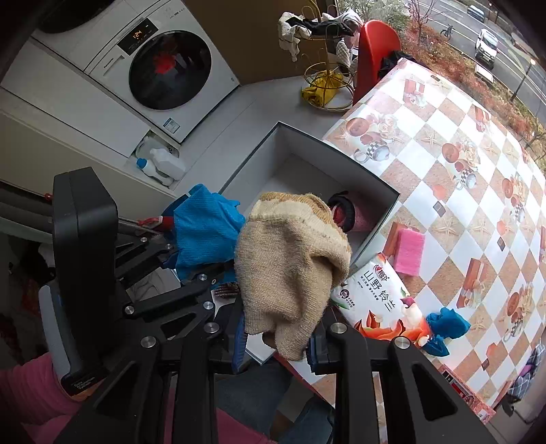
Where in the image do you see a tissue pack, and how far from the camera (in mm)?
[382, 300], 237 mm

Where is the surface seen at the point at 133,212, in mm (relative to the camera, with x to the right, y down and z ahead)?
(-765, -113, 951)

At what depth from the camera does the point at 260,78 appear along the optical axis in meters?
1.13

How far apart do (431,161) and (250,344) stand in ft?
1.45

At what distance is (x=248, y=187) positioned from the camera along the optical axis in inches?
13.41

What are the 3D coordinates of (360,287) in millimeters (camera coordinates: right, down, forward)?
(111, 70, 251)

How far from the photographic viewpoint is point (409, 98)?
32.4cm

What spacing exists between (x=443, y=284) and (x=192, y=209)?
0.38 metres

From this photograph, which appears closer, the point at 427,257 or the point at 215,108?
the point at 427,257

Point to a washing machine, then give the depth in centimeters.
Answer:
(164, 68), 73.4 centimeters

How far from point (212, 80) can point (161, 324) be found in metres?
1.38

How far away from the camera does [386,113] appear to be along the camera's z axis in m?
0.34

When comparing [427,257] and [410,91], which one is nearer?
[427,257]

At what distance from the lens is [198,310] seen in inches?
5.01

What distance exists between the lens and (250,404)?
0.31 m

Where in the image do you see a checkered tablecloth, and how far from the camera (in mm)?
(443,163), 291 mm

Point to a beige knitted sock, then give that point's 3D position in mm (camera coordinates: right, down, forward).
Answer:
[293, 263], at (7, 12, 86)

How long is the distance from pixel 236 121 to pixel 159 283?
107.2cm

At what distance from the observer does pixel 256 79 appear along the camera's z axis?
1.14 meters

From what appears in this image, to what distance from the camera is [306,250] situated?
0.08m

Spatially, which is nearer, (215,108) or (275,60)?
(275,60)

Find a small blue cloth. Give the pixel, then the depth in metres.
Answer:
[443, 329], 0.215 metres

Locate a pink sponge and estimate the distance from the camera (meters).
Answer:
(407, 251), 0.278 meters
